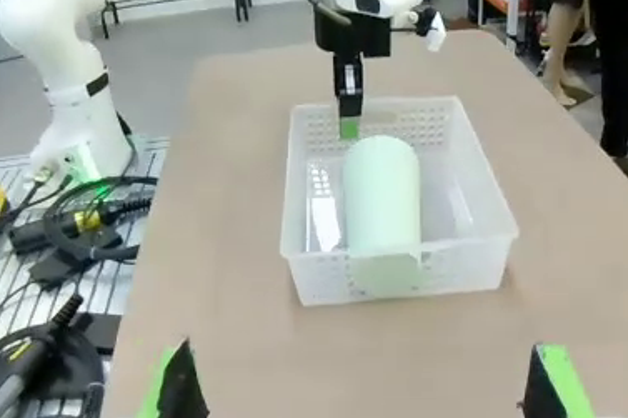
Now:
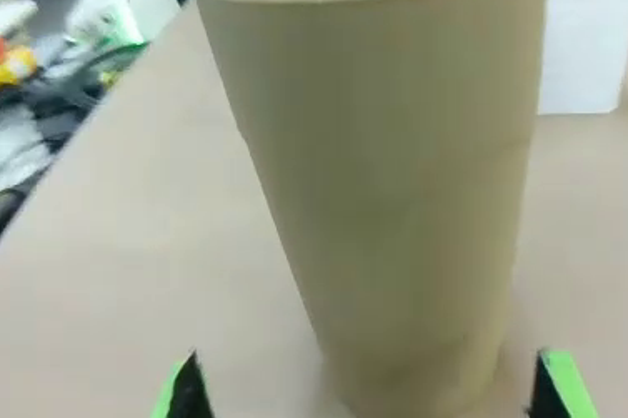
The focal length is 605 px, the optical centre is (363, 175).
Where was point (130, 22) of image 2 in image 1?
[90, 162]
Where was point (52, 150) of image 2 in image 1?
[48, 290]
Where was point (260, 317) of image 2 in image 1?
out of view
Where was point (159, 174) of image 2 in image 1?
[207, 354]
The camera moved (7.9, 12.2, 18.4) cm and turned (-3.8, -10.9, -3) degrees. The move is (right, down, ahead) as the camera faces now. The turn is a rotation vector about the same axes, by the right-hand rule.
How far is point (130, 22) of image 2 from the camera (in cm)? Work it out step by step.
Same point in image 1: (90, 162)
Lens distortion: too large to triangulate
Estimated depth ≈ 84.8 cm
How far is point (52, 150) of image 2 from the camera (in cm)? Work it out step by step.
Same point in image 1: (48, 290)
Lens distortion: too large to triangulate
Estimated depth ≈ 69.1 cm
